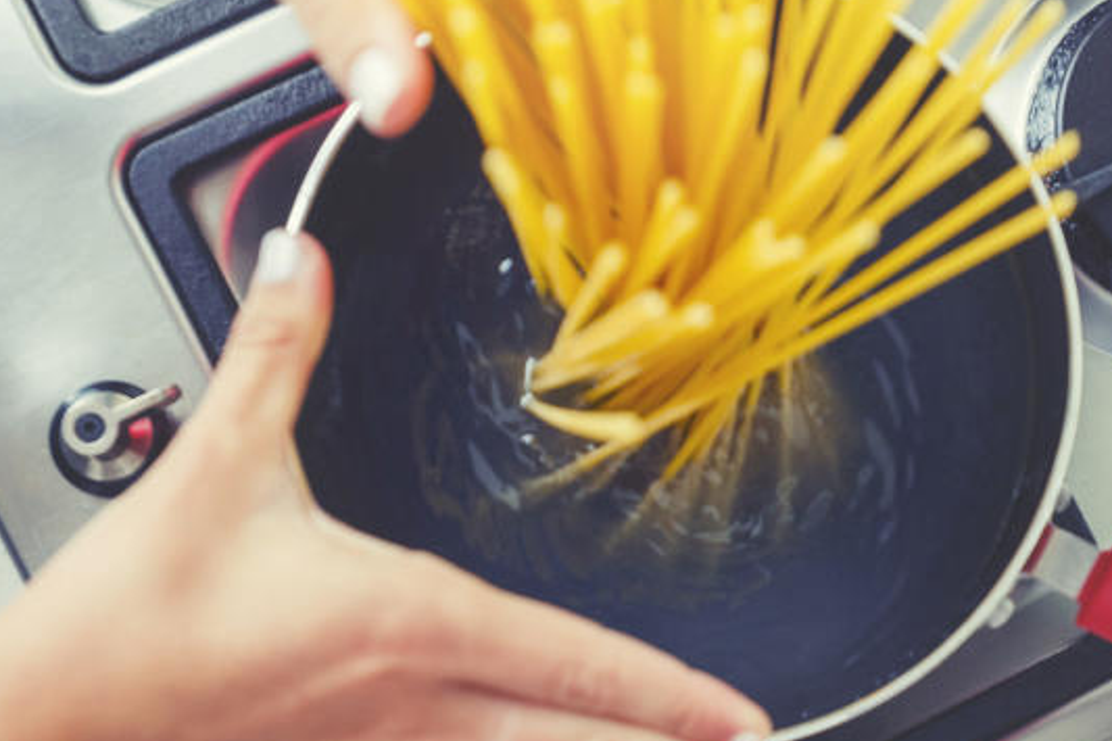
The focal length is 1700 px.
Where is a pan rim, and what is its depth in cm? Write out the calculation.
Pixel: (1037, 510)
Endpoints: (336, 128), (1044, 535)
Apparent size = √((1044 − 336)² + (535 − 128)²) = 817 px
Actual size ≈ 19.1 cm
Depth = focal length × actual size ÷ apparent size = 1700 × 19.1 ÷ 817 = 39.7 cm
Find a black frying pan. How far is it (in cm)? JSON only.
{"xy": [823, 493], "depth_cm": 43.4}
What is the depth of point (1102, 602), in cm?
41.7
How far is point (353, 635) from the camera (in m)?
0.350
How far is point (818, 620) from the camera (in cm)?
43.4
